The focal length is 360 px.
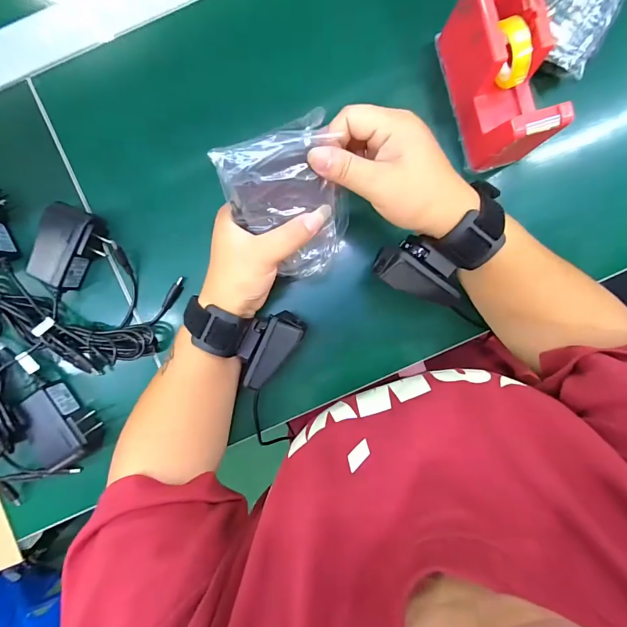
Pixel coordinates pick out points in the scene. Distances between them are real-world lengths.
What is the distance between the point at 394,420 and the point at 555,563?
115mm

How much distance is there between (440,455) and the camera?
0.220 metres

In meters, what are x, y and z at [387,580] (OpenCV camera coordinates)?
(0.035, 0.123, 0.174)

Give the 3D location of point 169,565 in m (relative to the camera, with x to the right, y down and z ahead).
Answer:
(-0.082, 0.144, 0.218)

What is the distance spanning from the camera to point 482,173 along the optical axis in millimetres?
343

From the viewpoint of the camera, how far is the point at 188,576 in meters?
0.213

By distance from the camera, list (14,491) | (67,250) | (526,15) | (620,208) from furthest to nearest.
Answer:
(620,208) > (14,491) > (67,250) > (526,15)

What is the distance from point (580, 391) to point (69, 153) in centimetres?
46.0

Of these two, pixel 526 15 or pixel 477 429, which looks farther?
pixel 526 15

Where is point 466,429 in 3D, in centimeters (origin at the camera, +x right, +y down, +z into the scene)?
(9.6, 7.1, 22.8)

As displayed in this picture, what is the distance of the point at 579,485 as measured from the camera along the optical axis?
6.95 inches

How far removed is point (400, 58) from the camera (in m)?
0.331

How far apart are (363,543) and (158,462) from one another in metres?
0.177

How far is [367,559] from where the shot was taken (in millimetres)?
184

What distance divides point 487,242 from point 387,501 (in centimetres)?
17.0

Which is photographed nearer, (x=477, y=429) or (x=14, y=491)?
(x=477, y=429)

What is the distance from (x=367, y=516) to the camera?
202 millimetres

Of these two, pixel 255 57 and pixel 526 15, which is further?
pixel 255 57

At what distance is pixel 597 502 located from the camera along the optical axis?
0.167 m

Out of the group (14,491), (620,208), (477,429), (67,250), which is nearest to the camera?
(477,429)

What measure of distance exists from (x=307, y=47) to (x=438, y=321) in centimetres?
30.2

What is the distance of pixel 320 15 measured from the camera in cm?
32.8

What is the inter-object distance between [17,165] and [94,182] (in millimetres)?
98
